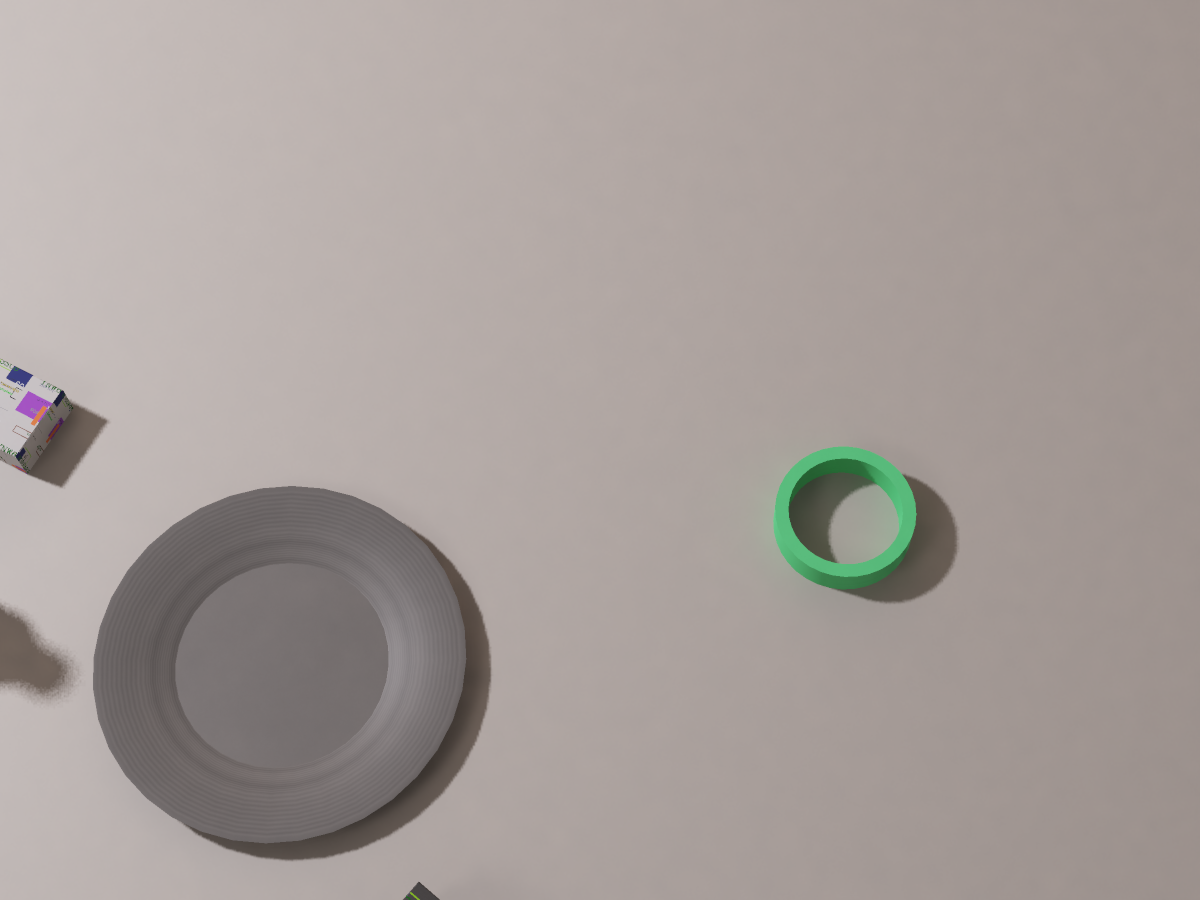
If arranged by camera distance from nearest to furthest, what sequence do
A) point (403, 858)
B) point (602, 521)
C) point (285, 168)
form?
point (403, 858) → point (602, 521) → point (285, 168)

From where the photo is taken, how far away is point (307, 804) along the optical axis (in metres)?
1.38

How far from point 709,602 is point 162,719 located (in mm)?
367

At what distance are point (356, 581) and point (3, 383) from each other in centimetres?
28.3

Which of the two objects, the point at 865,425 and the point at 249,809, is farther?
the point at 865,425

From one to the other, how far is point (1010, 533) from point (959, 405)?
0.326ft

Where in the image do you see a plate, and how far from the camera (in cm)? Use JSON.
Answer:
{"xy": [279, 664], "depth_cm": 143.1}

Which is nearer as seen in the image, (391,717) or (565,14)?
(391,717)

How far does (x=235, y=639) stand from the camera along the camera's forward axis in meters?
1.44

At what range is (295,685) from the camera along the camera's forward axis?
1425 mm

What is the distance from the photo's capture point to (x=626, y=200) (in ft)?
5.16

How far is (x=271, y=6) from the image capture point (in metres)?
1.65

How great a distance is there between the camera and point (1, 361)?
1.50 m

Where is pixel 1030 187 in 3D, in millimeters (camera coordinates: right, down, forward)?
(311, -190, 1569)

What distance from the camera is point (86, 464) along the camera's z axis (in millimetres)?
1496

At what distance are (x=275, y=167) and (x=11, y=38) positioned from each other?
237 mm

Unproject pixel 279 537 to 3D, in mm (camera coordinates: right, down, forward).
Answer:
(-216, 59, 1461)

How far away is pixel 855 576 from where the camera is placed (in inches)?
56.13
